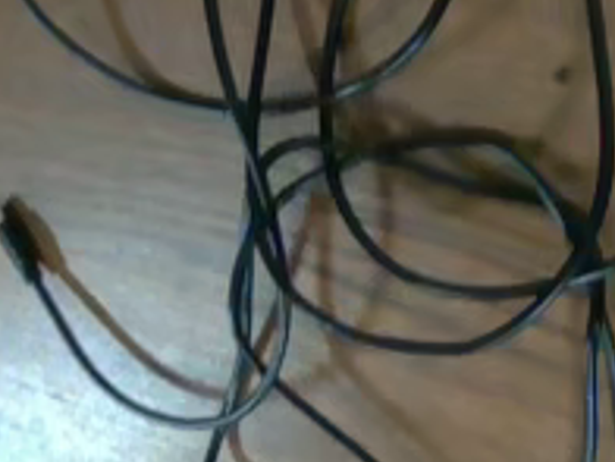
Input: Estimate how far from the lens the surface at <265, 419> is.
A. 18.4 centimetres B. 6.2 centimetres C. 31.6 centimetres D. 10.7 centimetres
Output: C. 31.6 centimetres
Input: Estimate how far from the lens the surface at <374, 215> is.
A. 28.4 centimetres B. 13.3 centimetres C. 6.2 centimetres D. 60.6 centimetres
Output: A. 28.4 centimetres
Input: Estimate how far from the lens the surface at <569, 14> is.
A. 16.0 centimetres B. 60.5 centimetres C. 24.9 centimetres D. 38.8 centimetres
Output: C. 24.9 centimetres
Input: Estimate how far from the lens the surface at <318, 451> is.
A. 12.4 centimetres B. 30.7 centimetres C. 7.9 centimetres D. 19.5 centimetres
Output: B. 30.7 centimetres
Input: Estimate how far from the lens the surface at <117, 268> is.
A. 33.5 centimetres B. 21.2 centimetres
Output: A. 33.5 centimetres
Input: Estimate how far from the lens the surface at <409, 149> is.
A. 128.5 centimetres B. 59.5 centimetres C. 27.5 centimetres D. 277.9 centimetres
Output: C. 27.5 centimetres
